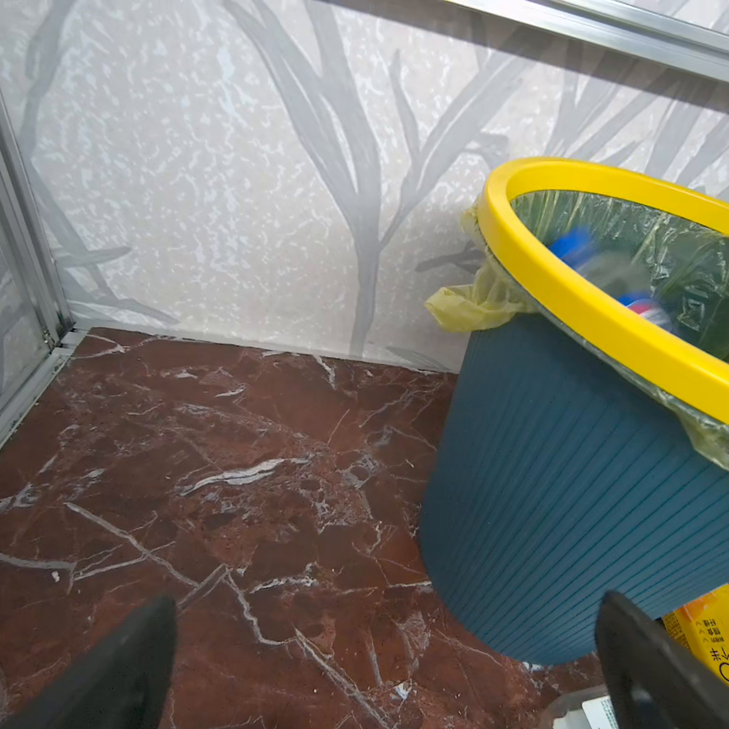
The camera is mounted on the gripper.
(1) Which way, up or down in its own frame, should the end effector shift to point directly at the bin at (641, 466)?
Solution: down
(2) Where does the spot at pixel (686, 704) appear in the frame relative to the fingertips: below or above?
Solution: below
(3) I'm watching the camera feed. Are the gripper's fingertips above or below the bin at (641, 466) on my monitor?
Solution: below
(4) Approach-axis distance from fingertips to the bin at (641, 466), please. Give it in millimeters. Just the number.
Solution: 90
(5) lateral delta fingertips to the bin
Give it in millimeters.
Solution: 117 to the right
